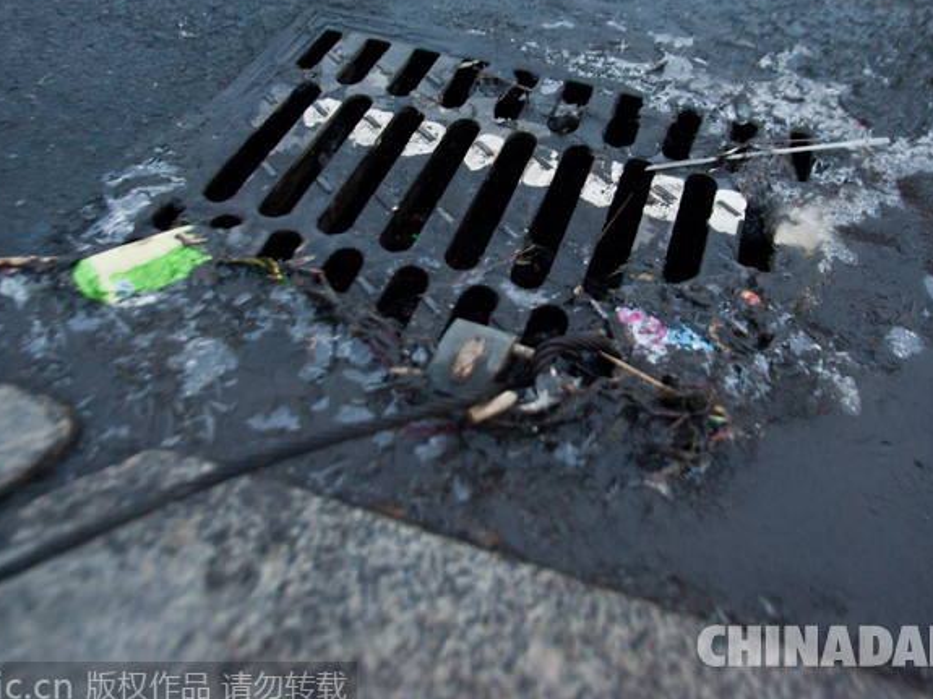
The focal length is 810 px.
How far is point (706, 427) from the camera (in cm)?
52.0
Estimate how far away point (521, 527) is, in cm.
47.7
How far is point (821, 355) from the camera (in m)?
0.563
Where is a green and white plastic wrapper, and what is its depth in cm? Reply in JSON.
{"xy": [140, 266], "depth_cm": 59.2}
